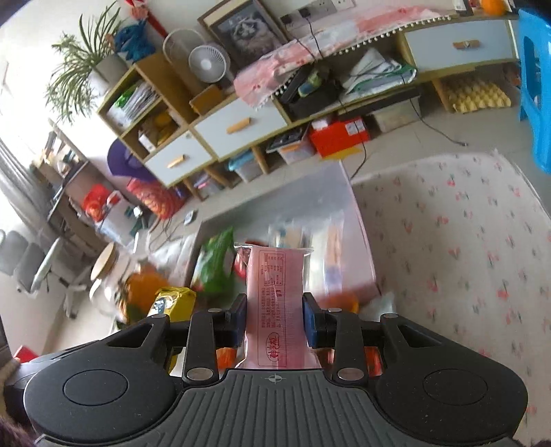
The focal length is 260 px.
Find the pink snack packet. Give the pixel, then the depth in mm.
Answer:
(276, 303), 129 mm

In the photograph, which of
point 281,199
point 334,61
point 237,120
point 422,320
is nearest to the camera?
point 422,320

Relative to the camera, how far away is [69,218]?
1.797m

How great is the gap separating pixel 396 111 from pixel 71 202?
2.159m

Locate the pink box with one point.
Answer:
[358,220]

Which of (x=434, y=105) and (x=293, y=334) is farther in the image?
(x=434, y=105)

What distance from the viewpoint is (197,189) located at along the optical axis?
134.8cm

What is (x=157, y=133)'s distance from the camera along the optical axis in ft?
3.769

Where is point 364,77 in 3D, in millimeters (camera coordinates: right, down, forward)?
(312, -563, 738)

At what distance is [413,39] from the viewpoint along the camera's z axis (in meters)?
0.572

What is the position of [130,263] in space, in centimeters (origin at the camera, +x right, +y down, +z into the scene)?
(-26.8, 4.8, 41.9)

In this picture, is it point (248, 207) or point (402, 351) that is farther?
point (248, 207)

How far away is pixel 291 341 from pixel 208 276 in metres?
0.231

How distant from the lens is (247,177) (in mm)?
1233

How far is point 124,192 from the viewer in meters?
1.648

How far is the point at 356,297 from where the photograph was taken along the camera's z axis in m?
0.224

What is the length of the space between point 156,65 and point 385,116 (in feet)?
3.273

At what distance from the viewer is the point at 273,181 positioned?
1139mm

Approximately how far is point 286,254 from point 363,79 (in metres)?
0.876
